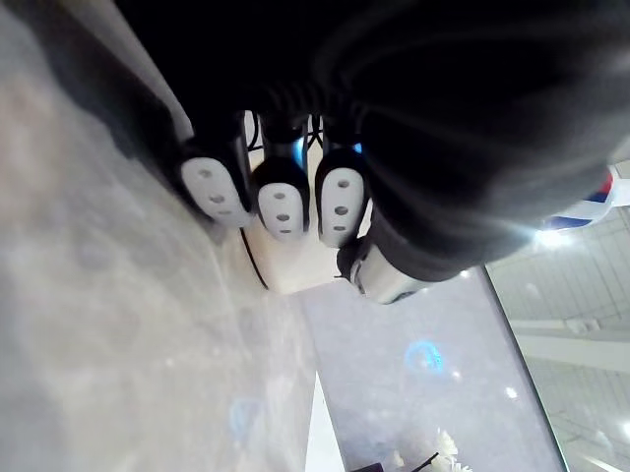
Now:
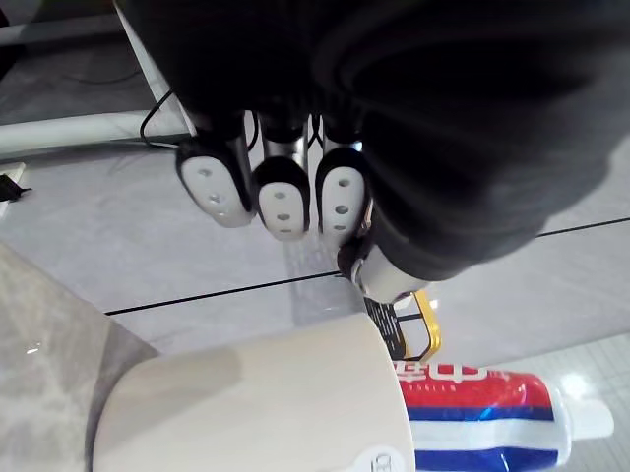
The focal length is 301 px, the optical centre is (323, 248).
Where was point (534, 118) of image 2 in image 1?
on the gripper
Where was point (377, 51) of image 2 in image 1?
on the gripper
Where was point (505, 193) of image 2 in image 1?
on the gripper
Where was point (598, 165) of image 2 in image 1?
on the gripper
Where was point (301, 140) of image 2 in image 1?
on the gripper
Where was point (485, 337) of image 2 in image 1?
hidden
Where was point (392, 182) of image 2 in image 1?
on the gripper
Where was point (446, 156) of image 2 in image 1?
on the gripper
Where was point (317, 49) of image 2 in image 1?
on the gripper
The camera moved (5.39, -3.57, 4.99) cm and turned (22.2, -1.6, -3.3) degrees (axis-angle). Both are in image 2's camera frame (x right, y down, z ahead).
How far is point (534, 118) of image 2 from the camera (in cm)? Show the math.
Match in image 1: it moves with the camera, so can't triangulate
Depth ≈ 5.3 cm
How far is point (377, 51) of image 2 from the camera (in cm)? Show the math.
Match in image 1: it moves with the camera, so can't triangulate
Depth ≈ 5.5 cm
